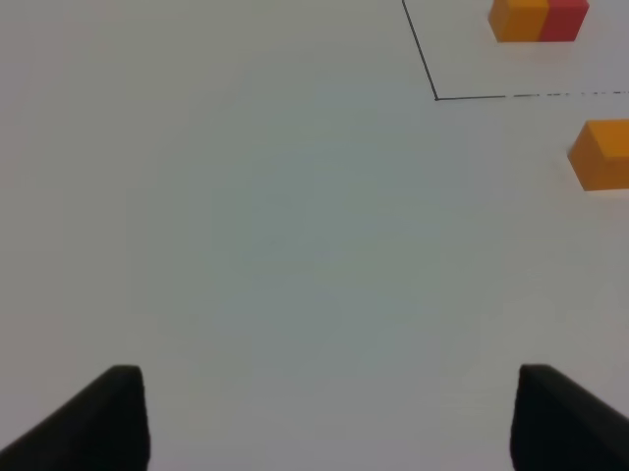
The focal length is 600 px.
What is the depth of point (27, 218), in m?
0.429
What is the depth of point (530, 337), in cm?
37.9
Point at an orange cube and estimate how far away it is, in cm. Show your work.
Pixel: (601, 154)
Edges: (598, 120), (598, 189)
Apparent size = 189 - 120 = 69 px
Actual size ~ 5.2 cm
Depth = focal length * actual size / apparent size = 600 * 5.2 / 69 = 45.2 cm
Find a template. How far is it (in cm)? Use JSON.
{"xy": [472, 59], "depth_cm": 55.4}
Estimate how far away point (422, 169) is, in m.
0.467
